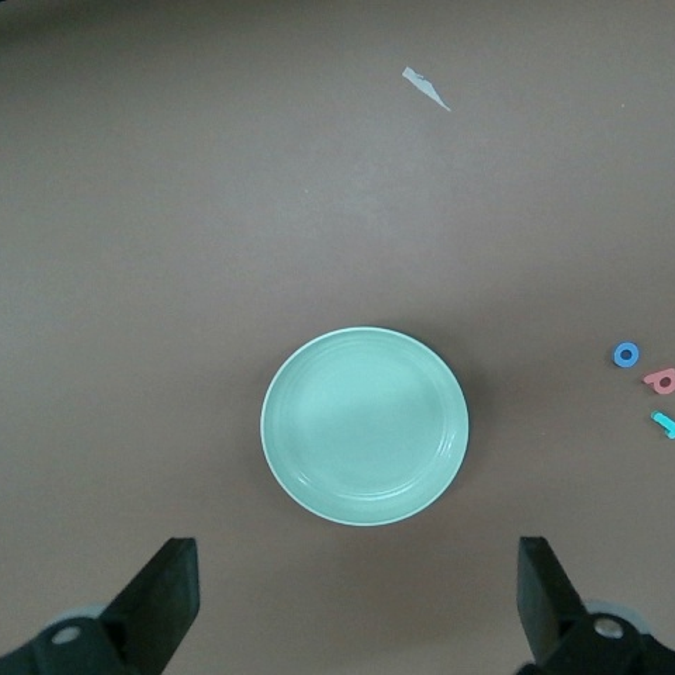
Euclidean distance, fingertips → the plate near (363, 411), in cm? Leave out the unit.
37.5
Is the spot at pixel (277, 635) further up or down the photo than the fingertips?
down
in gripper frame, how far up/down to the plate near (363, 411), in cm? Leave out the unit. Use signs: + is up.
-3.7
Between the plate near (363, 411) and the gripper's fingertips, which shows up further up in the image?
the plate near (363, 411)
